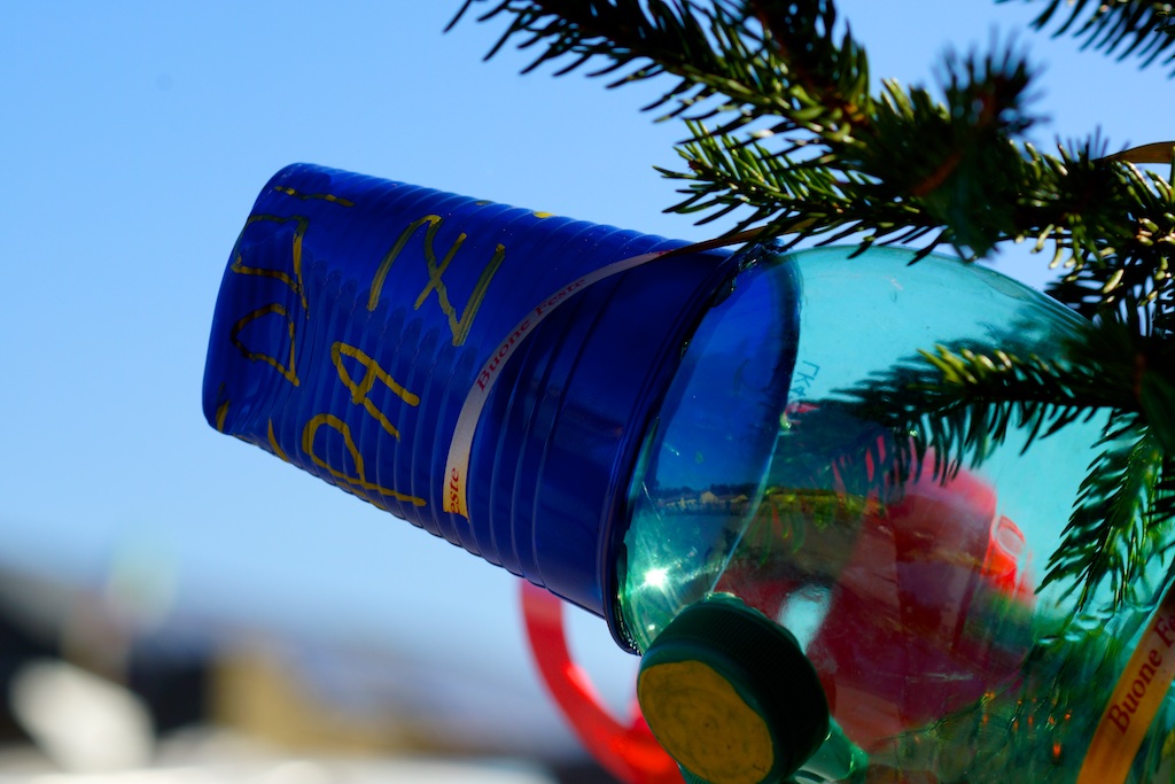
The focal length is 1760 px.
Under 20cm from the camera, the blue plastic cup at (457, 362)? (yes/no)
No.
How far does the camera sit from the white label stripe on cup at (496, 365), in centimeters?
Depth: 33.8cm.
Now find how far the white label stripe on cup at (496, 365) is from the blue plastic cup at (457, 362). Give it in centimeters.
Estimated: 1.5cm.
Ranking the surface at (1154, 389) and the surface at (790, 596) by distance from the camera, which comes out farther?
My answer is the surface at (790, 596).
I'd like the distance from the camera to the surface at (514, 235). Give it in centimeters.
Looks like 35.9cm.
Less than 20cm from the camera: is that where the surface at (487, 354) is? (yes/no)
No.
